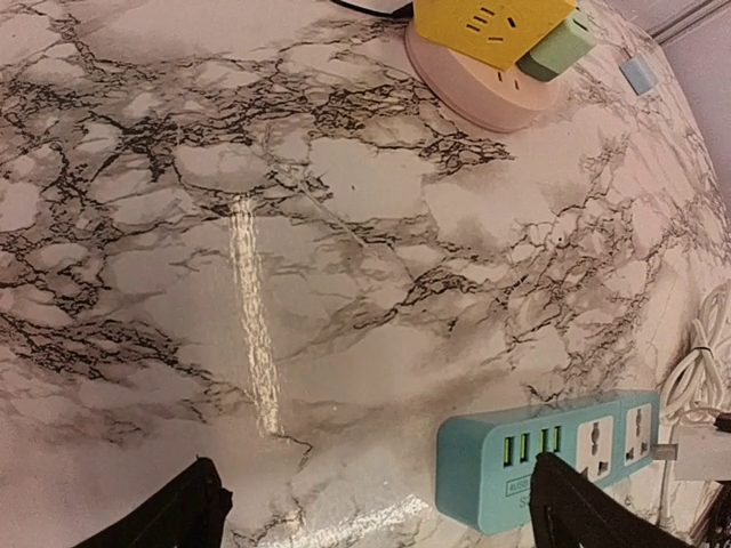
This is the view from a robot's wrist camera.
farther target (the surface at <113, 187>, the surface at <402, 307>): the surface at <402, 307>
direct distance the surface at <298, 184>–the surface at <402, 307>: 7 cm
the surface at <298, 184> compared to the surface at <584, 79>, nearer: the surface at <298, 184>
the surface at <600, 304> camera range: 23 cm
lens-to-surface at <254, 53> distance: 16 cm
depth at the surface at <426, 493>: 15 cm
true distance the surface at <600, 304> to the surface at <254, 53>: 25 cm
